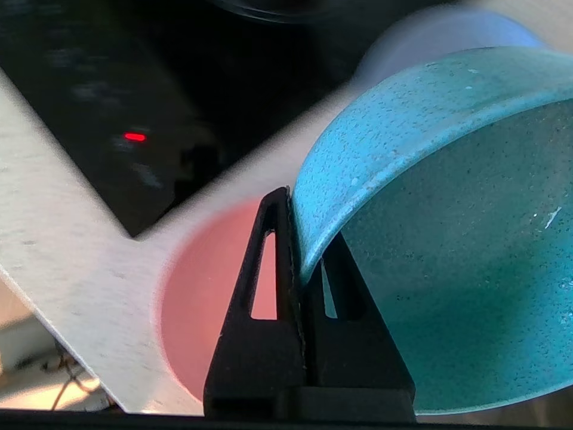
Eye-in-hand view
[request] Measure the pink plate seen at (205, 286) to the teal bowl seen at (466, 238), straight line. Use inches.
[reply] roughly 8.7 in
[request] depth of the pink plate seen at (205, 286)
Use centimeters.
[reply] roughly 33.1 cm
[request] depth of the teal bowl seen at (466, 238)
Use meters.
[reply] roughly 0.176 m
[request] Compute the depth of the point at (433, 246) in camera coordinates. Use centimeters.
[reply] roughly 17.7 cm
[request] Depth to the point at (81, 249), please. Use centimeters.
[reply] roughly 31.9 cm
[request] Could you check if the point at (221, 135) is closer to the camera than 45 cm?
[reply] yes
